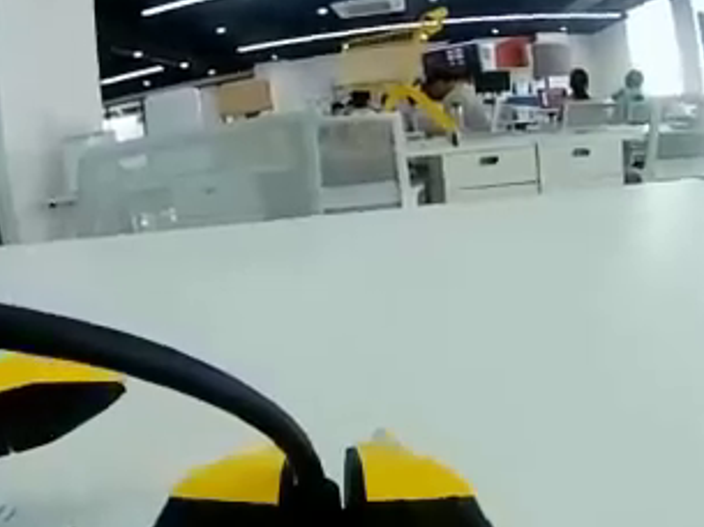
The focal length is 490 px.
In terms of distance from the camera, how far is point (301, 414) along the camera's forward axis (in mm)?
214

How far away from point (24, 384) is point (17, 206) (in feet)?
8.797

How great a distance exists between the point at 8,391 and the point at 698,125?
2412mm

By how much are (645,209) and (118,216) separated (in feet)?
2.623

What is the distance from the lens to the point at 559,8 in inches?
197.81

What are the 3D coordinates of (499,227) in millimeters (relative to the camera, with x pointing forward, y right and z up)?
(509, 159, 36)

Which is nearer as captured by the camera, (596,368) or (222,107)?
(596,368)

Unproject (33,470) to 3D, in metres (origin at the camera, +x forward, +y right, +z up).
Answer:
(0.166, -0.134, -0.094)

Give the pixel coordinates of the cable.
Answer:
(35, 340)

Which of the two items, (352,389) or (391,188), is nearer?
(352,389)

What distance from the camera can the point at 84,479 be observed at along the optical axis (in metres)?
0.165

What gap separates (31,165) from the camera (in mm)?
2284

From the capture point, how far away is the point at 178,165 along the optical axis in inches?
29.94

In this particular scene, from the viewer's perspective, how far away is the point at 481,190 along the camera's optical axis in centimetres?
195.6

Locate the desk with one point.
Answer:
(612, 315)

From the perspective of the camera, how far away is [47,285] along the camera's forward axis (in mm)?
466

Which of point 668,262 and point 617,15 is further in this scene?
point 617,15

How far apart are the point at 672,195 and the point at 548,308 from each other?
1.382ft

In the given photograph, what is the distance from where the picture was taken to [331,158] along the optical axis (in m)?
1.959
